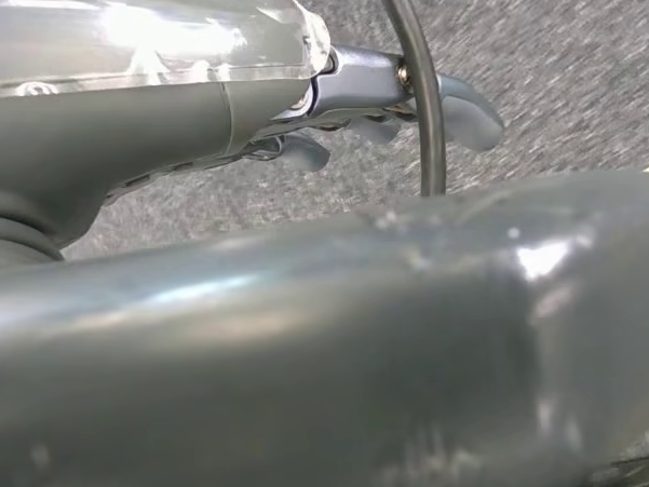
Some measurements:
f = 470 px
The z-distance from the camera to the surface at (328, 203) is 81.2cm.
The estimated depth of the surface at (523, 121) from the camera is 63.6cm.
As far as I can tell, the surface at (565, 27) is 60.9cm from the camera.
Looking through the camera, the surface at (586, 27) is about 59.4cm away.
The distance separating the surface at (523, 121) and the surface at (438, 29) is roughly 20.4cm.
From where the picture was taken, the surface at (166, 207) is about 103.5cm away.
The scene depth at the surface at (438, 29) is 71.1cm.
